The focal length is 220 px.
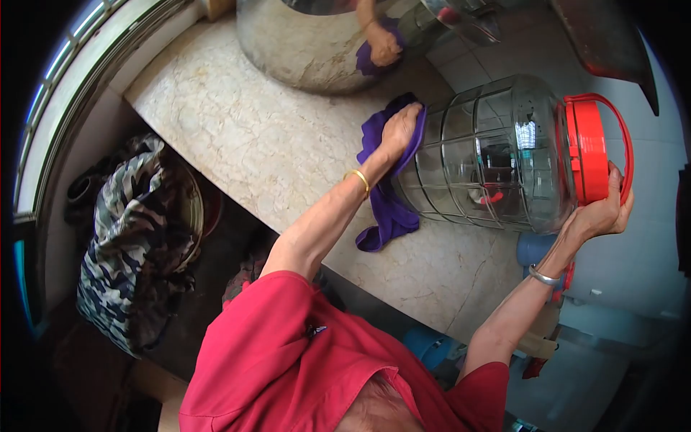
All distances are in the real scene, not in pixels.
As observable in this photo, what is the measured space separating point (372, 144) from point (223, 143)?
0.872ft

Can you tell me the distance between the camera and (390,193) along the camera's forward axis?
0.434 metres

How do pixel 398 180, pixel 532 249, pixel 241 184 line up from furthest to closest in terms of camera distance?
pixel 532 249, pixel 398 180, pixel 241 184

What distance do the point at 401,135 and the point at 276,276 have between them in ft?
0.919

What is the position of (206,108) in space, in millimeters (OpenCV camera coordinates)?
(-262, -198, 290)

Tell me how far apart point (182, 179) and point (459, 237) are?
73.3cm

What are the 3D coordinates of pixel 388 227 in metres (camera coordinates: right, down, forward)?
(0.067, 0.014, 0.442)

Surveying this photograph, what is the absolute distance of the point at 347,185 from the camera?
1.038 ft

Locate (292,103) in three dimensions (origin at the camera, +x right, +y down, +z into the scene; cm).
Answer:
(-11.4, -21.4, 35.7)

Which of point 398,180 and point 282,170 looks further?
point 398,180

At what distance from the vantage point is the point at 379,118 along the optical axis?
0.400 metres

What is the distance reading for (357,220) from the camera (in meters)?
0.440

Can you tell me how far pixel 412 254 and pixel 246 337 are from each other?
1.385ft

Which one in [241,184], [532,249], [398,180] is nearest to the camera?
[241,184]

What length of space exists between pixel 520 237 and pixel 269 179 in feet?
3.134

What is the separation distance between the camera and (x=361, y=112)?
0.417 meters

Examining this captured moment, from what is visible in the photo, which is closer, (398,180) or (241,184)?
(241,184)

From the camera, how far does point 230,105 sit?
0.309m

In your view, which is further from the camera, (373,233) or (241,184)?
(373,233)

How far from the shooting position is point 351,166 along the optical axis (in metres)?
0.419

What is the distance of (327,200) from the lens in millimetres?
303

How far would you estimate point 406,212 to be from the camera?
17.94 inches

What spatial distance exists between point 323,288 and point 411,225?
0.735ft
